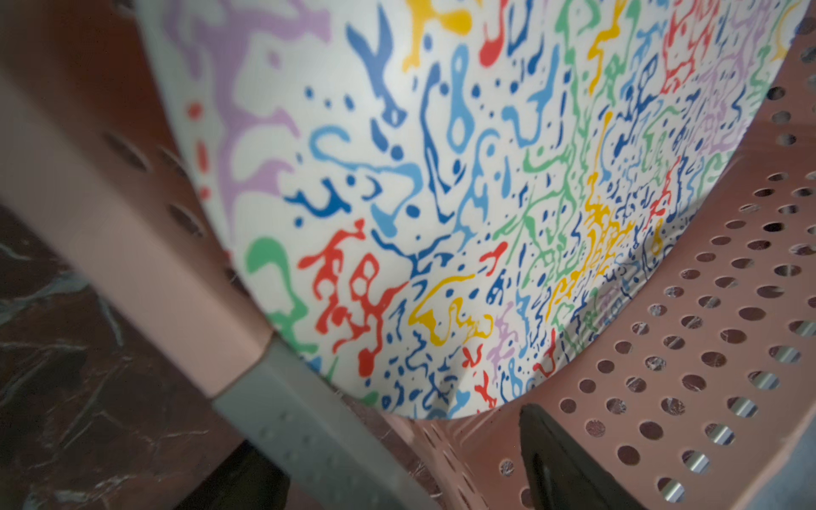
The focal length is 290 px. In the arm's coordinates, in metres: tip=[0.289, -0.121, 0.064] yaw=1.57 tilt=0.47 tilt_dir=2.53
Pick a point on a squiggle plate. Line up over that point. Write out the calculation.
Squiggle plate: pixel (442, 199)
Where the gripper would land: (407, 415)
Error right in the picture ≈ 0.004 m
Error up in the picture ≈ 0.066 m
Picture right, in the arm's axes = (cos(yaw), sin(yaw)) = (cos(1.57), sin(1.57)) = (0.001, 1.000)
Picture up, in the arm's axes = (-sin(yaw), cos(yaw)) = (-1.000, 0.001)
Move = error right × picture right + error up × picture up = 0.004 × (0.001, 1.000) + 0.066 × (-1.000, 0.001) = (-0.066, 0.004) m
New position = tip + move = (0.289, -0.121) + (-0.066, 0.004) = (0.223, -0.117) m
Length of the move = √((-0.066)² + 0.004²) = 0.066 m
Lined up before the move (within 0.02 m)? 0.066 ≥ 0.02, so no
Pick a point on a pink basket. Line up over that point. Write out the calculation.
Pink basket: pixel (706, 309)
Where the gripper would land: (407, 415)
Error right in the picture ≈ 0.172 m
Error up in the picture ≈ 0.017 m
Picture right, in the arm's axes = (cos(yaw), sin(yaw)) = (cos(1.57), sin(1.57)) = (0.001, 1.000)
Picture up, in the arm's axes = (-sin(yaw), cos(yaw)) = (-1.000, 0.001)
Move = error right × picture right + error up × picture up = 0.172 × (0.001, 1.000) + 0.017 × (-1.000, 0.001) = (-0.017, 0.172) m
New position = tip + move = (0.289, -0.121) + (-0.017, 0.172) = (0.272, 0.051) m
Length of the move = √((-0.017)² + 0.172²) = 0.173 m
Lined up before the move (within 0.02 m)? 0.173 ≥ 0.02, so no
